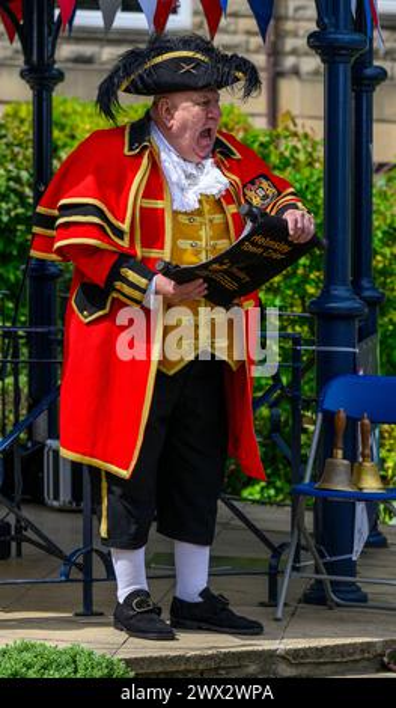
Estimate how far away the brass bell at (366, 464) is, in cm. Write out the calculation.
Edges: (362, 418), (377, 491)
Actual span: about 26.3 cm
Span in pixels = sqrt((377 - 362)^2 + (491 - 418)^2) = 75 px
Focal length: about 3900 px
Distance = focal length * actual span / span in pixels = 3900 * 26.3 / 75 = 1367.6 cm
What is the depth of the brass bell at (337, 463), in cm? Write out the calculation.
Edges: (340, 409), (340, 491)
Actual span: about 28.5 cm
Span in pixels = 491 - 409 = 82 px
Distance = focal length * actual span / span in pixels = 3900 * 28.5 / 82 = 1355.5 cm
